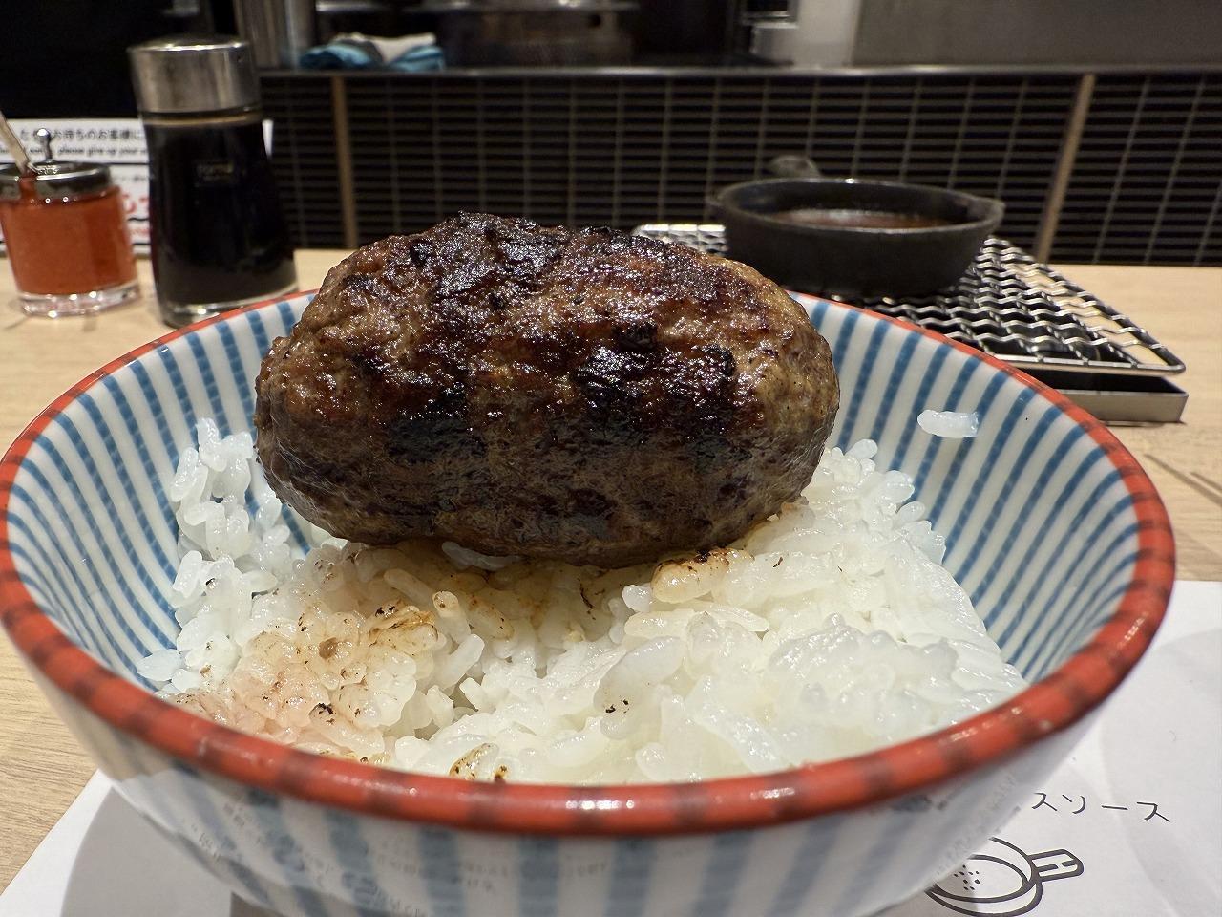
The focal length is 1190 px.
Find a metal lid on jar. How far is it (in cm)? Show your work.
Position in the image: (193, 74)
Edge pixels: (132, 74), (257, 76)
Size in pixels = √((257 − 132)² + (76 − 74)²) = 125 px
True size ≈ 4.9 cm
Depth = focal length × true size ÷ size in pixels = 1190 × 4.9 ÷ 125 = 46.6 cm
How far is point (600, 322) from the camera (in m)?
0.289
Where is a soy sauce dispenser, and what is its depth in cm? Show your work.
Position in the image: (208, 178)
Edge pixels: (188, 35), (227, 307)
Size in pixels = √((227 − 188)² + (307 − 35)²) = 275 px
True size ≈ 11.1 cm
Depth = focal length × true size ÷ size in pixels = 1190 × 11.1 ÷ 275 = 48.0 cm
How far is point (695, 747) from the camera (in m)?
0.260
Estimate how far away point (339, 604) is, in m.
0.308
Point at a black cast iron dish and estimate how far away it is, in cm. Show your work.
Position in the image: (852, 245)
Edge pixels: (723, 221), (981, 243)
Size in pixels = √((981 − 723)² + (243 − 221)²) = 259 px
True size ≈ 10.7 cm
Depth = focal length × true size ÷ size in pixels = 1190 × 10.7 ÷ 259 = 49.2 cm
